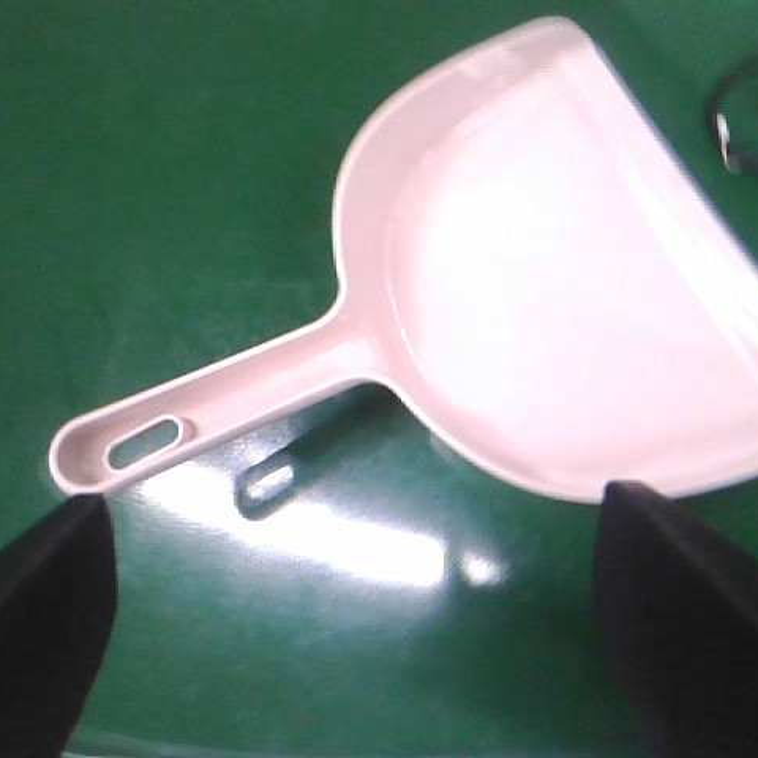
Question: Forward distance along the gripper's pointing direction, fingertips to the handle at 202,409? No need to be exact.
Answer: around 0.17 m

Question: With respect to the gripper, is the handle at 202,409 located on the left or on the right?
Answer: left

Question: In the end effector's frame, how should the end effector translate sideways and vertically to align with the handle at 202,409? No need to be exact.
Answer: left 0.05 m; down 0.06 m

